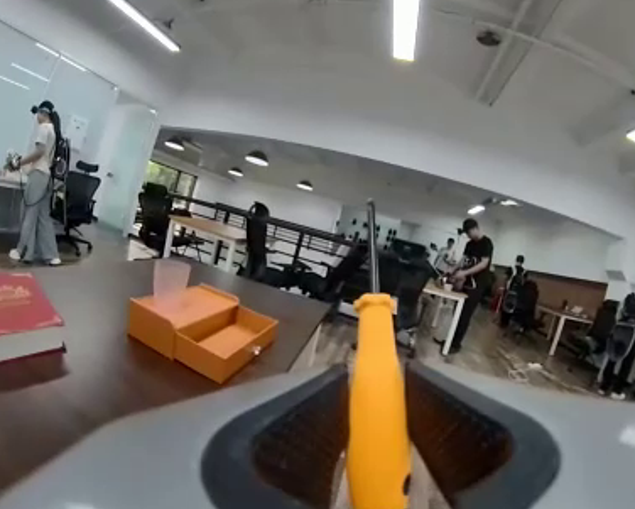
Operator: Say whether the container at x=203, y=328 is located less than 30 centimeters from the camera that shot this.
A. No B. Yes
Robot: A
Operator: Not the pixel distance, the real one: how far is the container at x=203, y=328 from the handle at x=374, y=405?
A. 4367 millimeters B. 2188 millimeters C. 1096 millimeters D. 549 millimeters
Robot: D
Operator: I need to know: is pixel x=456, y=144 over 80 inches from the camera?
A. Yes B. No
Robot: A
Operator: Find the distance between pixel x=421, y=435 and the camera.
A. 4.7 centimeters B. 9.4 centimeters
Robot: B
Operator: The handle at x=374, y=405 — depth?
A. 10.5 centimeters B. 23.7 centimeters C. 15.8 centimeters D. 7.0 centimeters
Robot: A
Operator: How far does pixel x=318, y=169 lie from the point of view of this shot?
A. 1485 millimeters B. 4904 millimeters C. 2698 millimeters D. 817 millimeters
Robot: B
